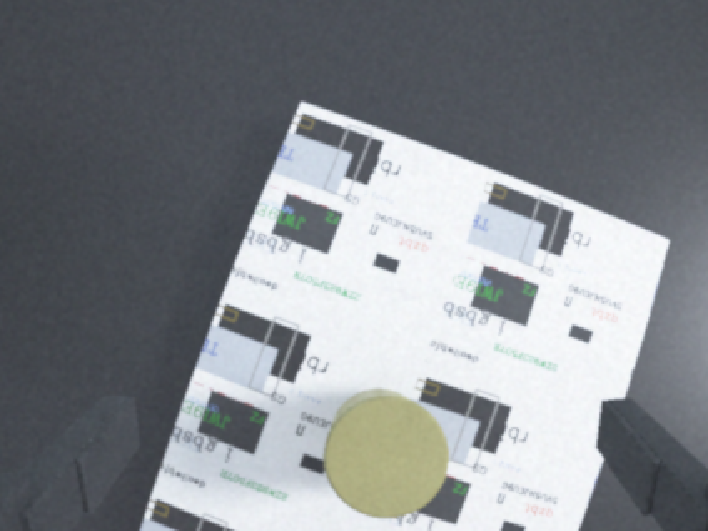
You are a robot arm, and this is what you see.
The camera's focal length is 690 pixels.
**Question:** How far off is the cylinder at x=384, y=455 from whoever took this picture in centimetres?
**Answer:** 19.8

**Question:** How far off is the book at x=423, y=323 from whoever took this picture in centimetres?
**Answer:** 26.4

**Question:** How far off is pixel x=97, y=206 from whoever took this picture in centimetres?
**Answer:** 29.3

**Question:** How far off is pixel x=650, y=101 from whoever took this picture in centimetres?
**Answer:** 30.1

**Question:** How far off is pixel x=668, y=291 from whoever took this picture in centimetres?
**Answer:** 28.8

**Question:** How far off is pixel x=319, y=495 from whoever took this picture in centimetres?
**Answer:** 25.5

